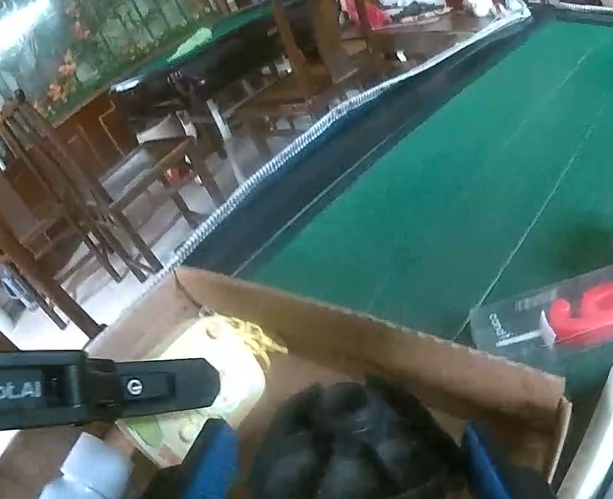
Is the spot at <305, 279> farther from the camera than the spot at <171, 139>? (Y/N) N
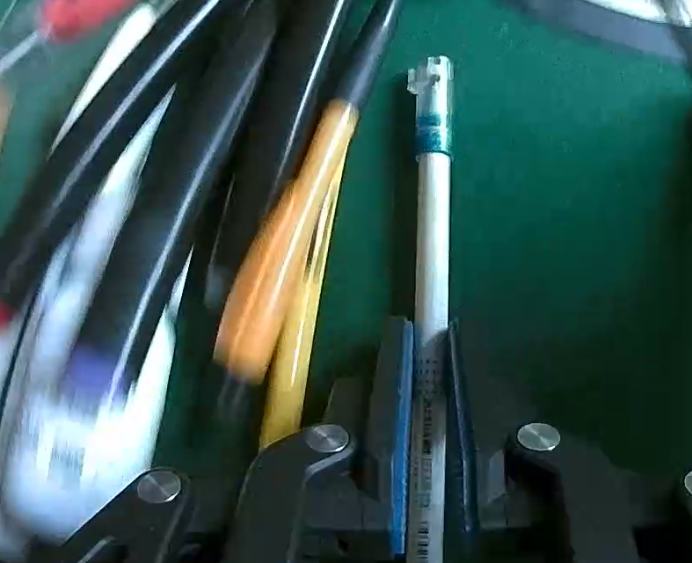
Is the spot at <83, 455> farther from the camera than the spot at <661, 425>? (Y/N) N
